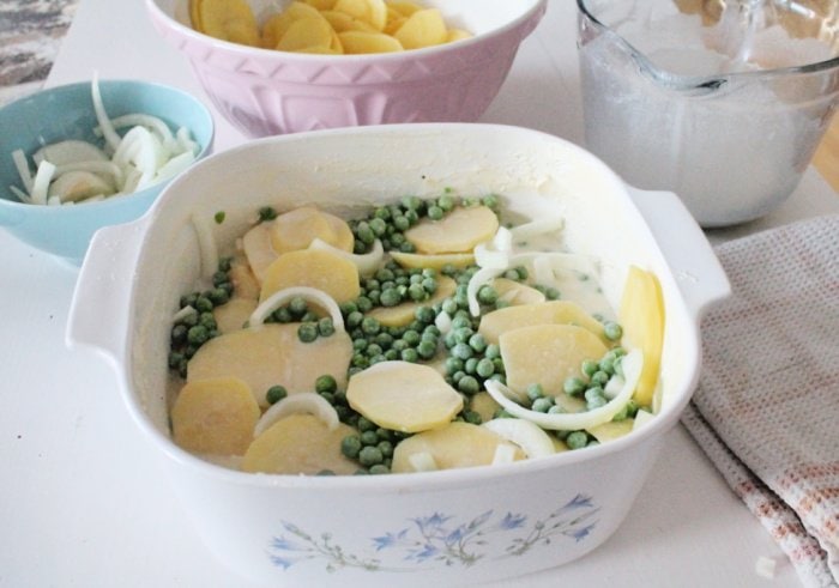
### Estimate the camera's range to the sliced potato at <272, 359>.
As far as I can tell, the sliced potato at <272, 359> is 61.0 cm from the camera.

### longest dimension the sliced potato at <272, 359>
Based on the photo, the length of the sliced potato at <272, 359> is estimated at 7.2 cm.

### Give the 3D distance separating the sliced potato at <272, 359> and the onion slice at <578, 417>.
The actual distance between the sliced potato at <272, 359> and the onion slice at <578, 417> is close to 14.0 cm.

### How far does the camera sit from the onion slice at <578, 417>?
The distance from the camera to the onion slice at <578, 417> is 56.6 cm.

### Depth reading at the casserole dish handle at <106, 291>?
In this image, the depth of the casserole dish handle at <106, 291> is roughly 54.5 cm.

